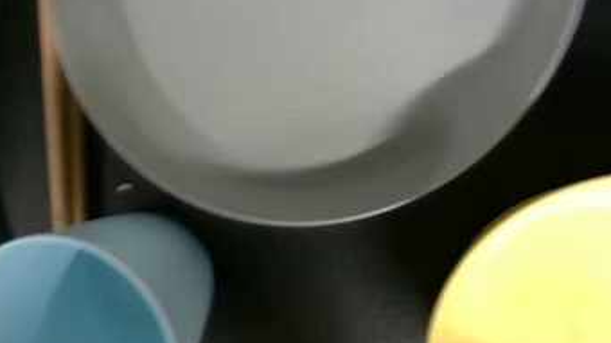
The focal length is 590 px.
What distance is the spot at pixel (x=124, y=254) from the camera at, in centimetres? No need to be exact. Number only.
17
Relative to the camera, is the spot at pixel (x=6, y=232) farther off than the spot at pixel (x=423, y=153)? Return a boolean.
True
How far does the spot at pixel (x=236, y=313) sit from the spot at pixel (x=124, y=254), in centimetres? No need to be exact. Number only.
9
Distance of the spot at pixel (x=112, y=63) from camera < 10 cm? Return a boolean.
False
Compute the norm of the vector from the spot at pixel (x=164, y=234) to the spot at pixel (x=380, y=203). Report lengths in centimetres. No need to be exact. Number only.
8
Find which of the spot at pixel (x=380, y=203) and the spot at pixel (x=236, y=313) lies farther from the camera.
spot at pixel (x=236, y=313)
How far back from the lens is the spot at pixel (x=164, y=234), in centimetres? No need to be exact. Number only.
22
